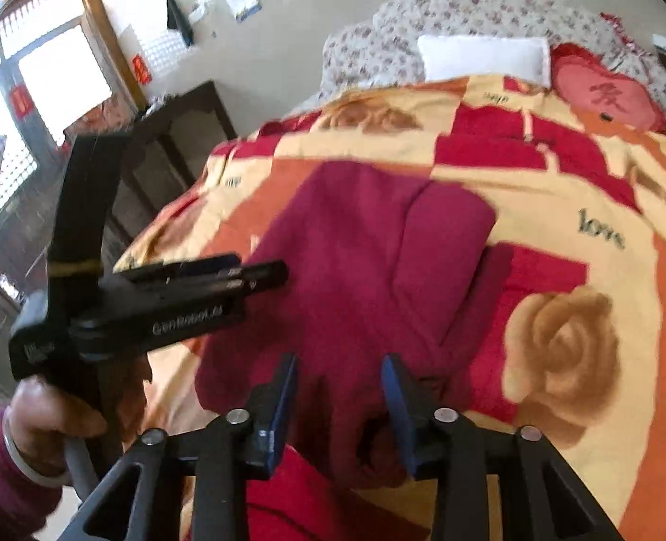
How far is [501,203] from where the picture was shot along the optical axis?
23.6 cm

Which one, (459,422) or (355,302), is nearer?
(459,422)

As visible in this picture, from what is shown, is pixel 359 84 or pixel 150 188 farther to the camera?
pixel 150 188

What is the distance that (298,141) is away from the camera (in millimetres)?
415

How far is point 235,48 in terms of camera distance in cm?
122.0

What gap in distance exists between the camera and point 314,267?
0.672ft

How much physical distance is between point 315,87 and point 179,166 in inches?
59.17

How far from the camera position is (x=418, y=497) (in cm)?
12.5

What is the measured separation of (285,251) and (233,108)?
1801 mm

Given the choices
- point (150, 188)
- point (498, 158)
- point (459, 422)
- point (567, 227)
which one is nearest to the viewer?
point (459, 422)

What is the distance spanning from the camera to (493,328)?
0.18 metres

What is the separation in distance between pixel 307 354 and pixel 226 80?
1.86 metres

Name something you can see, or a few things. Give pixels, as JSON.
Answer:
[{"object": "dark table", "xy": [179, 119]}]

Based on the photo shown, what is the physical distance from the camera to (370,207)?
0.23 metres

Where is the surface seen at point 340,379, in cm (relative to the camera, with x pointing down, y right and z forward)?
(5.6, 0.4, 14.1)

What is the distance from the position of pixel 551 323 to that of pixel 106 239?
97.95 inches

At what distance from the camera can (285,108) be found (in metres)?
1.47

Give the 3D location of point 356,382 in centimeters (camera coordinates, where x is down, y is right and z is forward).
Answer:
(5.6, 1.2, 13.7)
